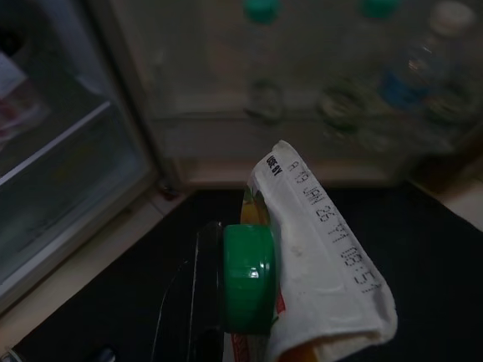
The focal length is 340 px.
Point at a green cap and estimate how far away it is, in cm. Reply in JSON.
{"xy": [260, 2], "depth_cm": 30.1}
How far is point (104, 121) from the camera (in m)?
0.616
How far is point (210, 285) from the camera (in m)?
0.075
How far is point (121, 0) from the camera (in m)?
0.358
